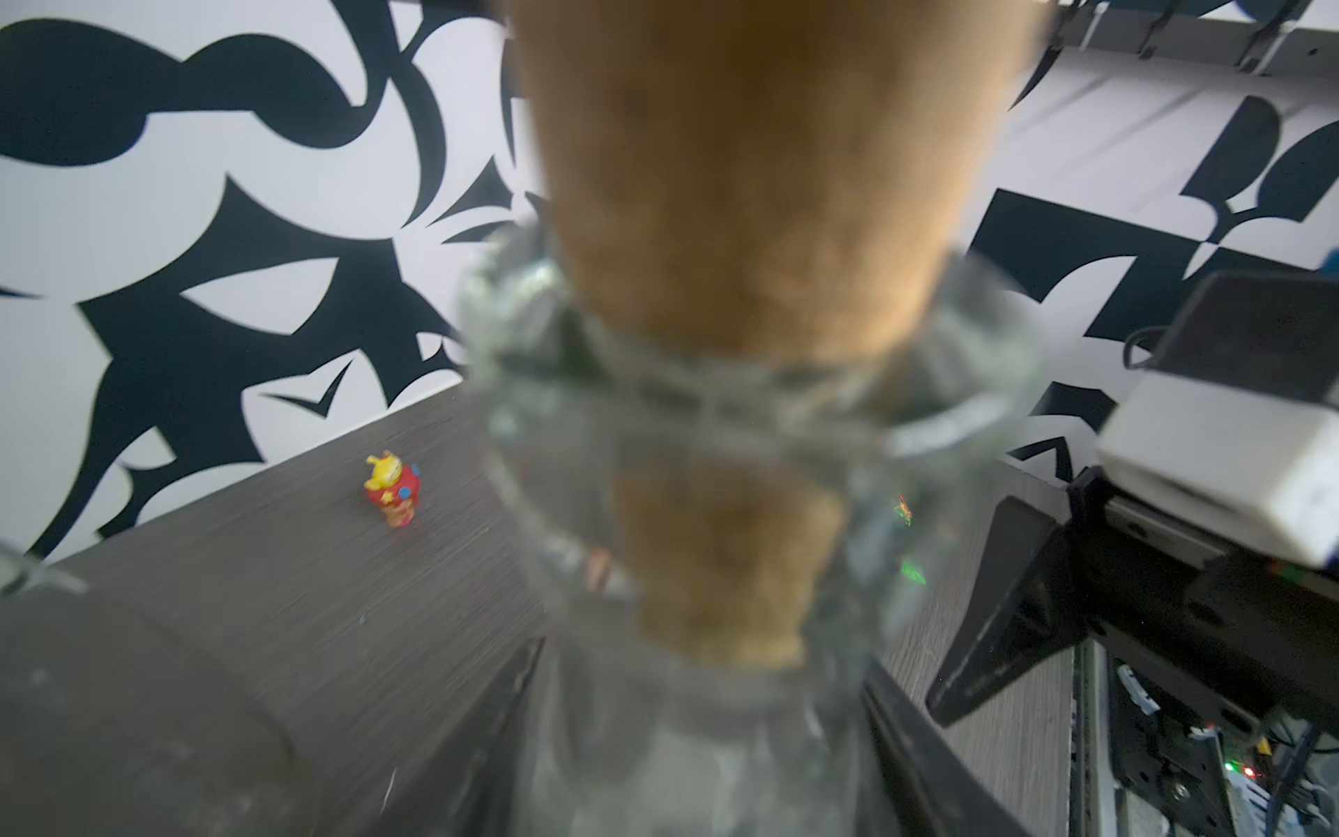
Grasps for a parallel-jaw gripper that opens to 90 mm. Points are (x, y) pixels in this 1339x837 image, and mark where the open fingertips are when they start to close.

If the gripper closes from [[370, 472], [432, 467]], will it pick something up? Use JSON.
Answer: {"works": false, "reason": "slips"}

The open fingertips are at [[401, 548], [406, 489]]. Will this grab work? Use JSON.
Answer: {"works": false, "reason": "finger_hits_object"}

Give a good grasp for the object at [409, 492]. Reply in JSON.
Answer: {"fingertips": [[356, 514], [428, 470]]}

